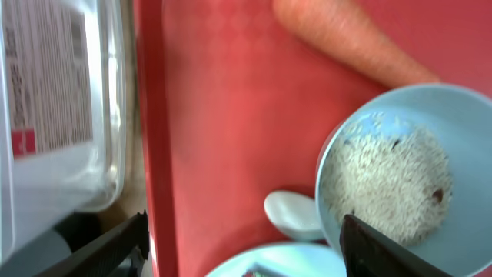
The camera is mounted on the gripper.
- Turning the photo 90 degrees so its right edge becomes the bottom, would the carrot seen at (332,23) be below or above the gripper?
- Below
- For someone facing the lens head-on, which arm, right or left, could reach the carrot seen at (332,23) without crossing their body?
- Left
